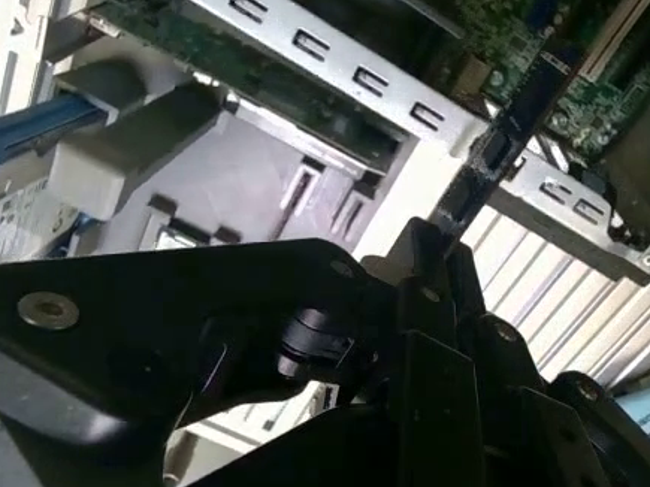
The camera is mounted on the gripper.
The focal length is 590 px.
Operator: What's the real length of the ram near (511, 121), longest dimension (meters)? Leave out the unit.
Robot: 0.054
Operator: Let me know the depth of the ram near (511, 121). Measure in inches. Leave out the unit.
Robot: 5.6
